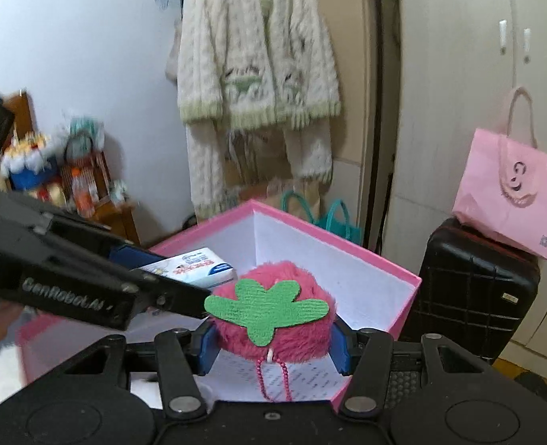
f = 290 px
depth of the spot at pixel (283, 0)
Measure in cm.
78.3
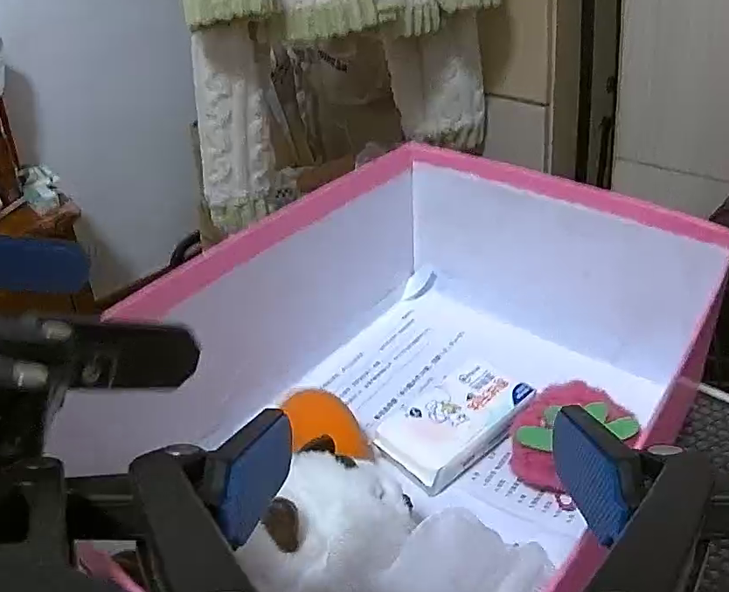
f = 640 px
depth of the spot at pixel (314, 128)
Measure in cm.
151.1
